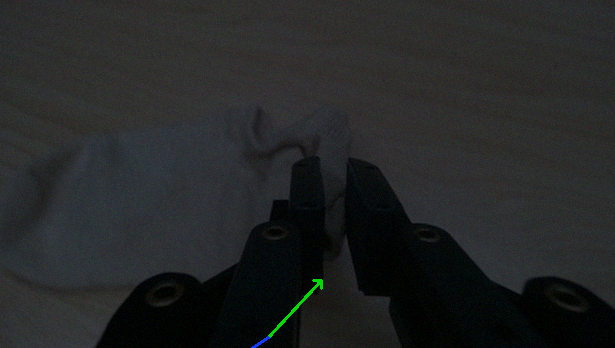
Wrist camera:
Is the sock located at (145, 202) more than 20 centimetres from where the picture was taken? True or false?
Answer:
false
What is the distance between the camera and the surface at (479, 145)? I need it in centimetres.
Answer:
15.3 centimetres
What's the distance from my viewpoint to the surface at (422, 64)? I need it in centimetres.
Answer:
18.0 centimetres
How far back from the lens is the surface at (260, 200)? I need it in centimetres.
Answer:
12.9 centimetres
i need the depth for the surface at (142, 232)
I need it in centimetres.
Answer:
12.2 centimetres
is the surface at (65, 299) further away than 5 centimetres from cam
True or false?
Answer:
true
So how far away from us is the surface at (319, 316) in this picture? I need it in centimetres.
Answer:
11.8 centimetres
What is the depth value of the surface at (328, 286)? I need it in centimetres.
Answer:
12.3 centimetres
